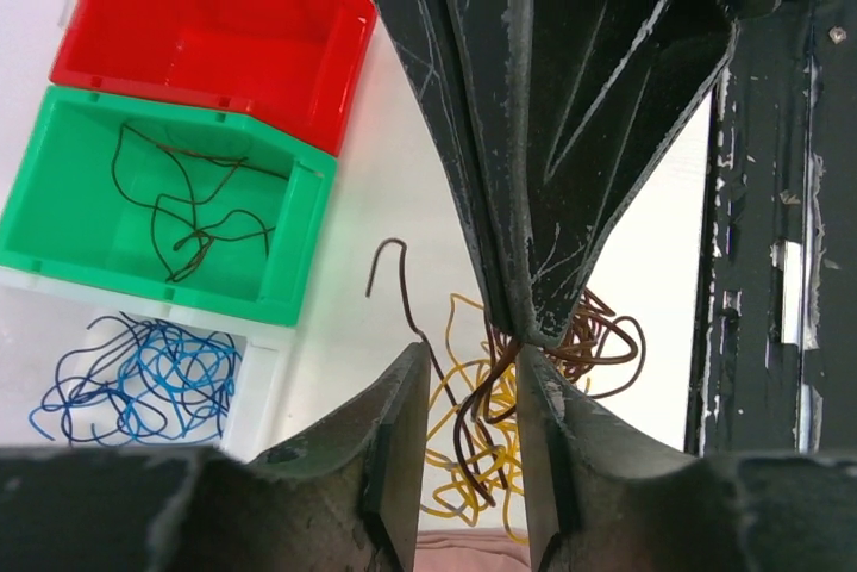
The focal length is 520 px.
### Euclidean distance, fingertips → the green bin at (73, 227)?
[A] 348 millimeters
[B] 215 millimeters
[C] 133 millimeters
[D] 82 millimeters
A

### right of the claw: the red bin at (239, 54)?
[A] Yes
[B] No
B

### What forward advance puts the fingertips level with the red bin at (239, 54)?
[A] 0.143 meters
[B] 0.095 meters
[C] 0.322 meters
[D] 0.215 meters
C

